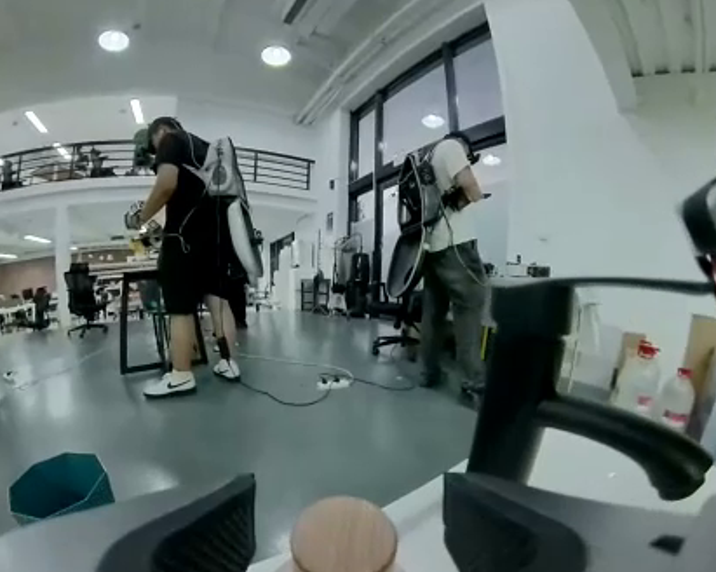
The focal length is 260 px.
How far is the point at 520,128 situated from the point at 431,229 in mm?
2196

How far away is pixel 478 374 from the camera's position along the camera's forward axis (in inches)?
55.04

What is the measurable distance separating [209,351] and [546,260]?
3454 mm

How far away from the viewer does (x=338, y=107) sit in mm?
5674

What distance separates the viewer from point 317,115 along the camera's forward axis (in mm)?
6171

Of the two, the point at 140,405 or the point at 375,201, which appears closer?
the point at 140,405

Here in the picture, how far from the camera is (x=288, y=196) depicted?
6.145 meters

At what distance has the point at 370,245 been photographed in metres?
5.208

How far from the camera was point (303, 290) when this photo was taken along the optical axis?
6.139m

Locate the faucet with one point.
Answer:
(549, 389)

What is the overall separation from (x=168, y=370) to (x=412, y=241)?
77.37 inches

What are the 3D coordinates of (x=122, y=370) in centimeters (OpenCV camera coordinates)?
(-176.1, 53.7, 149.0)

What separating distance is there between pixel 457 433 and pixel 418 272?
914mm

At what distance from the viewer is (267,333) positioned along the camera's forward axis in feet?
10.978

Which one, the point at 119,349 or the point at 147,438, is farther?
the point at 119,349

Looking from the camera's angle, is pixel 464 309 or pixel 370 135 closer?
pixel 464 309

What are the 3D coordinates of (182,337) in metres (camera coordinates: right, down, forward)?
(-1.053, 0.267, 1.375)

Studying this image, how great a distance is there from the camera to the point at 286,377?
1.752 metres
